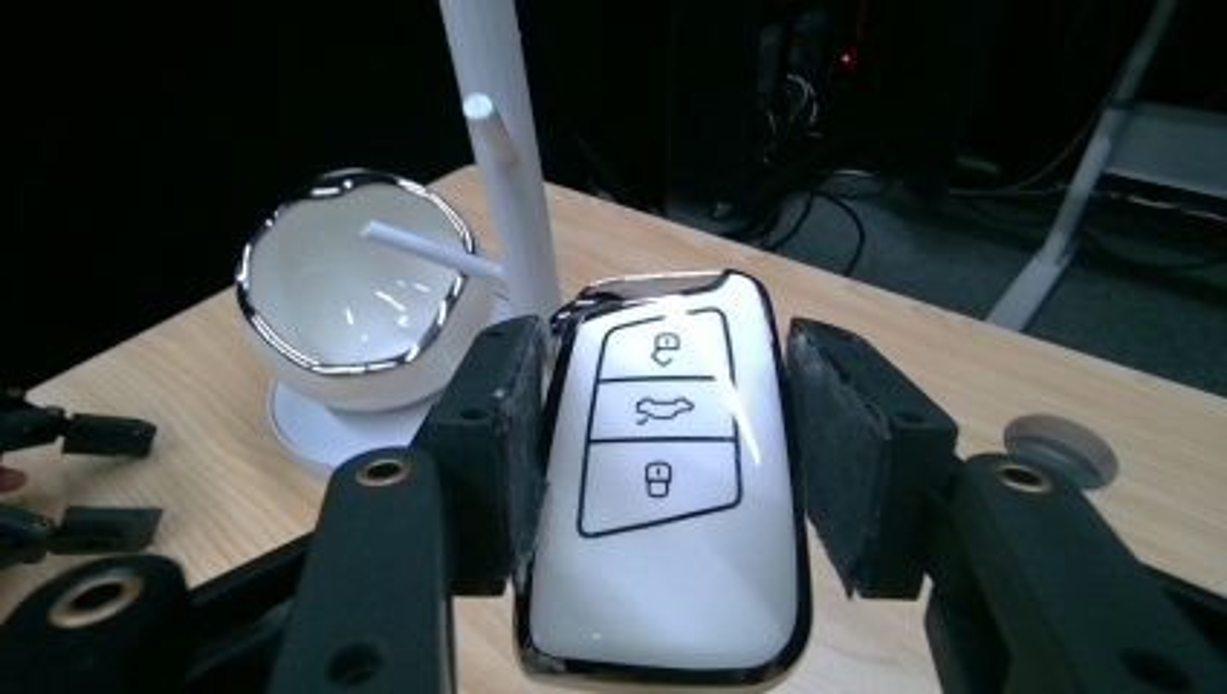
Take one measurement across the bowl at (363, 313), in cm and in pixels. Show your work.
Physical span ≈ 12.7 cm
Edges: (279, 380), (451, 208)
Span in pixels = √((451 - 279)² + (380 - 208)²) = 243 px
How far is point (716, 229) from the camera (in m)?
1.64
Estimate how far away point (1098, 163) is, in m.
1.24
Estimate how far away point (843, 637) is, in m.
0.26
